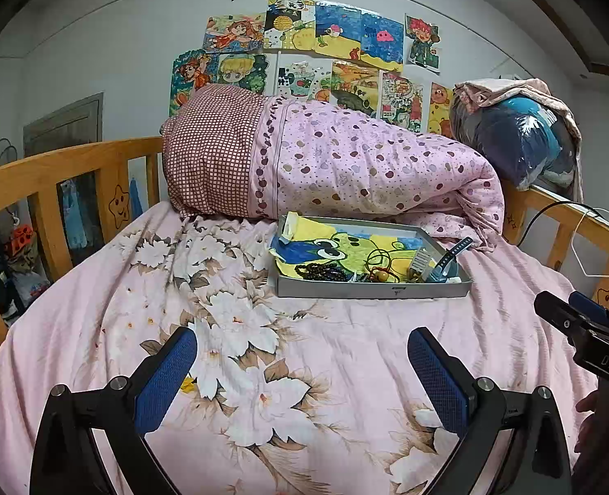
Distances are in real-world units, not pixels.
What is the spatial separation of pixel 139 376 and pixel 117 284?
31.5 cm

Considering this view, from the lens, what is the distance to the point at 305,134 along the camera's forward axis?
570mm

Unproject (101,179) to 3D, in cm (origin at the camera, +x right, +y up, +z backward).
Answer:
(-41.3, 14.6, -37.6)

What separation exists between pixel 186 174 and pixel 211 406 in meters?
0.51

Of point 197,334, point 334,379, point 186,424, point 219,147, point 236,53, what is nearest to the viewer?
point 186,424

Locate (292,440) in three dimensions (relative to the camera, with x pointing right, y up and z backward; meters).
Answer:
(-0.009, -0.156, -0.160)

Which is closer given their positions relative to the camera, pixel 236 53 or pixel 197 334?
pixel 197 334

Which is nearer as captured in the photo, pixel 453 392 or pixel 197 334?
pixel 453 392

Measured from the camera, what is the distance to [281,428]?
171mm

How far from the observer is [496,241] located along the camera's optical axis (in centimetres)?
53.8

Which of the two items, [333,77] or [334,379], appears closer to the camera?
[334,379]

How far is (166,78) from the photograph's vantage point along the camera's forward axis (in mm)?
927

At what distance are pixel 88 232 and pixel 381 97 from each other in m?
2.02

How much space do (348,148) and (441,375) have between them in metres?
0.55

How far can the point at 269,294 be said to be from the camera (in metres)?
0.36

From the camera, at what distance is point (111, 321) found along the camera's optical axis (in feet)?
0.76

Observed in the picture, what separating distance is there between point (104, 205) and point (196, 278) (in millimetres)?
291

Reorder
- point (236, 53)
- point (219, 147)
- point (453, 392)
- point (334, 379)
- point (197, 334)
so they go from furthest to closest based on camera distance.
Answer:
point (236, 53) → point (219, 147) → point (197, 334) → point (334, 379) → point (453, 392)

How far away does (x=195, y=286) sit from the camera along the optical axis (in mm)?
342

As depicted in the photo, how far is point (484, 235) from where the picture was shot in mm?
539

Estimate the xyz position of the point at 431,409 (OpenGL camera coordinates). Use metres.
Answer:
(0.129, -0.161, -0.189)

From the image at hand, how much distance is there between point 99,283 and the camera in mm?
262

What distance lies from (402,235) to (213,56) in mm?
1203
